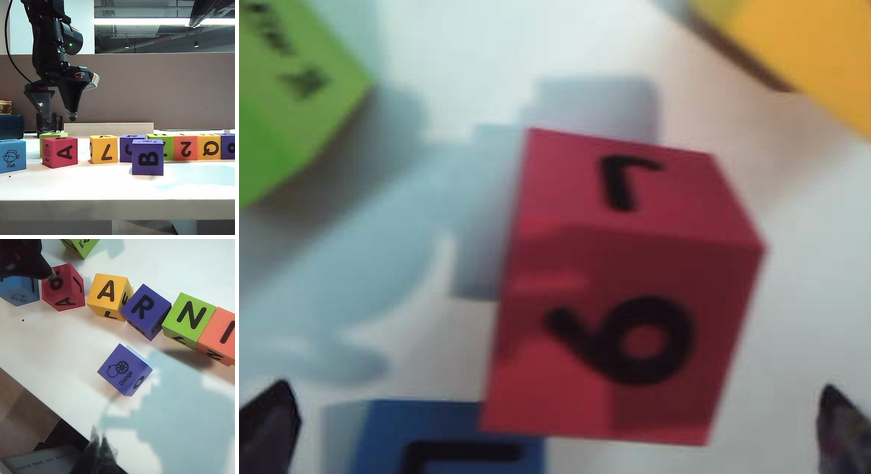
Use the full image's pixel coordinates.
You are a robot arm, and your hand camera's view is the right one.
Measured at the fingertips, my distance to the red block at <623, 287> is 34 millimeters.
